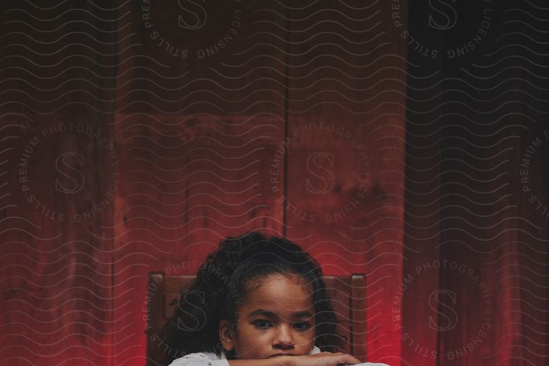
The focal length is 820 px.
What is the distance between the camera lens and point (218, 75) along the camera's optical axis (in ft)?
8.73

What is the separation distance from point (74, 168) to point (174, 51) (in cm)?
50

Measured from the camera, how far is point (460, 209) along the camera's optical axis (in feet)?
8.80

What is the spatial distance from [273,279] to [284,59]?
1.01 metres

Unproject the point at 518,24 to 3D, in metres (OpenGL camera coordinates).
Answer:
(0.78, 0.50, -2.69)

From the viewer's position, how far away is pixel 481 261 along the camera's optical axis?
2708 mm

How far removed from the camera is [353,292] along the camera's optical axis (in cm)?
210

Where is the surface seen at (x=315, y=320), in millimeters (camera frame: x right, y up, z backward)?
(102, -343, -2029)

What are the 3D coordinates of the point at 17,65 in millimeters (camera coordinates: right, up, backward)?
(-818, 370, -2628)

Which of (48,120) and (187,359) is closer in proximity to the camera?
(187,359)

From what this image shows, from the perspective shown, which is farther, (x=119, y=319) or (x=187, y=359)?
(x=119, y=319)

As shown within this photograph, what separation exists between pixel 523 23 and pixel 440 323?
3.30ft

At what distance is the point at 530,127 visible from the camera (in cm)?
268

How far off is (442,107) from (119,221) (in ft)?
3.64

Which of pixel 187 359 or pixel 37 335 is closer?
pixel 187 359

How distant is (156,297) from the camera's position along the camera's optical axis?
2.05 meters

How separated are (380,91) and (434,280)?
64 centimetres

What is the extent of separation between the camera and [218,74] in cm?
266

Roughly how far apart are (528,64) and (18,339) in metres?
1.88

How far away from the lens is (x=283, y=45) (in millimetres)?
2668

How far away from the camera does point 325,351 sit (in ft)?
6.77
